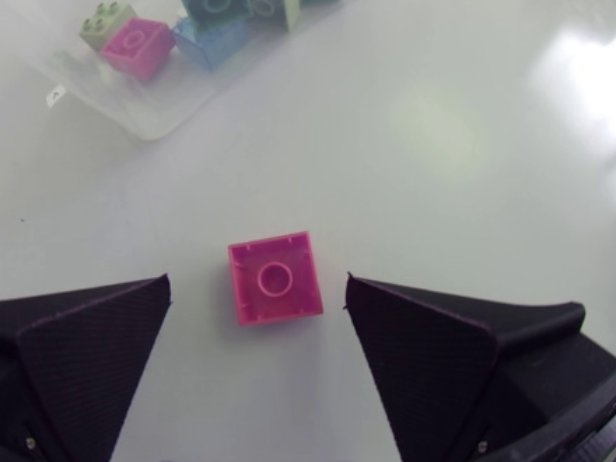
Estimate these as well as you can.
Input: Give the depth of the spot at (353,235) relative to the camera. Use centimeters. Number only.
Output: 14.2
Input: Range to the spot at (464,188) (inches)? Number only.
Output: 5.7
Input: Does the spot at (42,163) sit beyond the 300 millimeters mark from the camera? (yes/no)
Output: No
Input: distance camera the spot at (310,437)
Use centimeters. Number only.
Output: 12.6
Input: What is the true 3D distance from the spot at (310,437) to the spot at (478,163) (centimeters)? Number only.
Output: 15.7
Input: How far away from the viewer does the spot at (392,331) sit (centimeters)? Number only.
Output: 8.1
